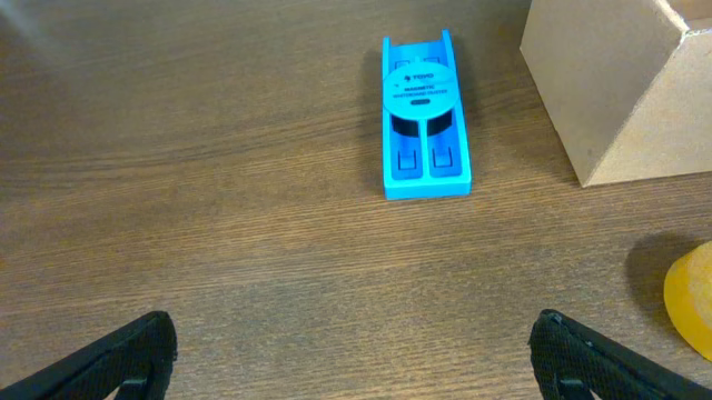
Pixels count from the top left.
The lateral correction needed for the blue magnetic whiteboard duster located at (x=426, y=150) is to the right.
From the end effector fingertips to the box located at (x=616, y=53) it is 172 mm.
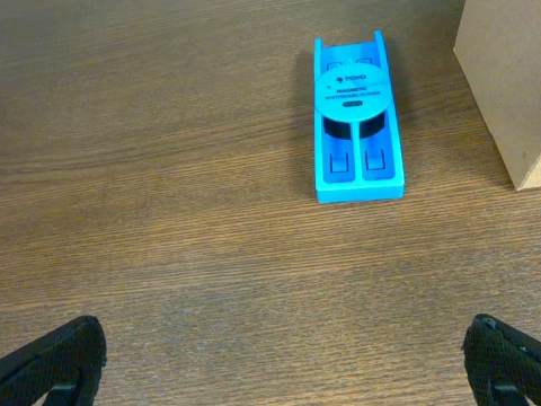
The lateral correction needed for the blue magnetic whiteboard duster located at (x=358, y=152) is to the right.
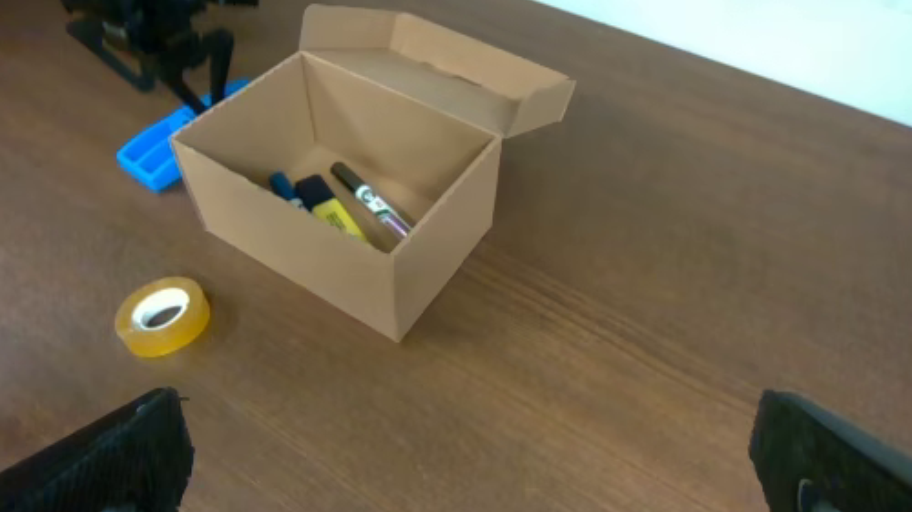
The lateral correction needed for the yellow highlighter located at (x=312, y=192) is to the left.
